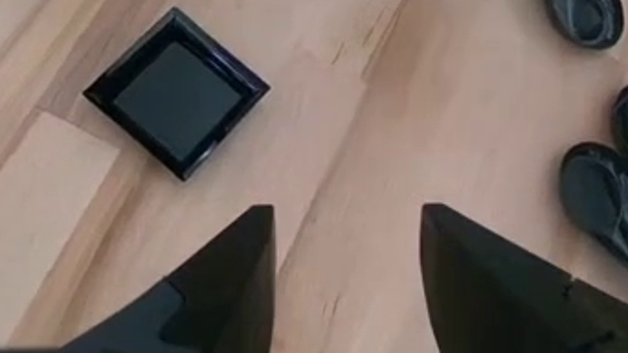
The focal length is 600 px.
depth to the point at (401, 146) (millimeters): 312
depth to the point at (245, 32) (millimeters): 307
depth to the point at (316, 212) (millimeters): 295
depth to the point at (487, 32) (millimeters): 339
depth to the point at (403, 135) (millimeters): 314
